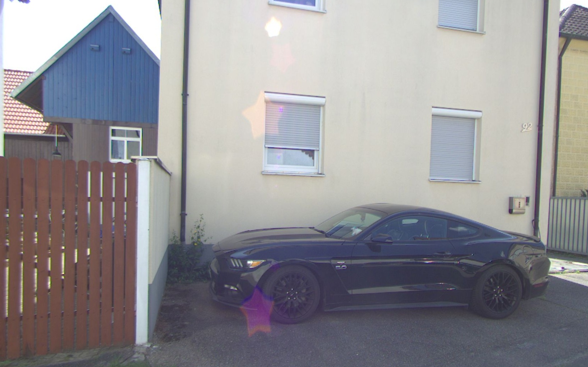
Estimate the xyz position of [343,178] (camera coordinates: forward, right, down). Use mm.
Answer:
(7093, 912, -91)

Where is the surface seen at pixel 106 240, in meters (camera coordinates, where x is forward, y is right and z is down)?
(3.26, -1.67, 0.49)

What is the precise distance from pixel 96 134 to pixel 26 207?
13450 mm

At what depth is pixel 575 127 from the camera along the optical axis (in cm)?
1338

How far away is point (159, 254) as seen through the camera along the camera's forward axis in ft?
16.5

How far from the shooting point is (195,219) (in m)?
6.40

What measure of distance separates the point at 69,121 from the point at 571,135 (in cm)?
1817

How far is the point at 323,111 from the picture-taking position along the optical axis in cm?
701

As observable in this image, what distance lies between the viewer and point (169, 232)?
20.6 feet

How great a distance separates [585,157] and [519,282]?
440 inches

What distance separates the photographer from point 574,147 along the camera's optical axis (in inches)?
527

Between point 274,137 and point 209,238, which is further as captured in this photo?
point 274,137

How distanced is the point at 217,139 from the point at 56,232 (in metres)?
3.67

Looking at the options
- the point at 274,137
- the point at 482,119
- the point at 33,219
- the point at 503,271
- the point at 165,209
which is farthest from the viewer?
the point at 482,119

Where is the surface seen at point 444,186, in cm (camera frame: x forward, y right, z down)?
(769, 299, 6)

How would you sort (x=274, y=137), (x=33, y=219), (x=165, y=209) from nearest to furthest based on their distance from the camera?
(x=33, y=219) < (x=165, y=209) < (x=274, y=137)

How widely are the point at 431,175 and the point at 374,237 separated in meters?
3.68

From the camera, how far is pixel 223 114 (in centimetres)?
650

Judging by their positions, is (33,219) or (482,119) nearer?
(33,219)

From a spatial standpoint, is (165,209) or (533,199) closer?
(165,209)

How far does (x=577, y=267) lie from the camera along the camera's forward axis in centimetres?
883

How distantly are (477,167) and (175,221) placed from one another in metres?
6.04

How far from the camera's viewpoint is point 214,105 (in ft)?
21.3
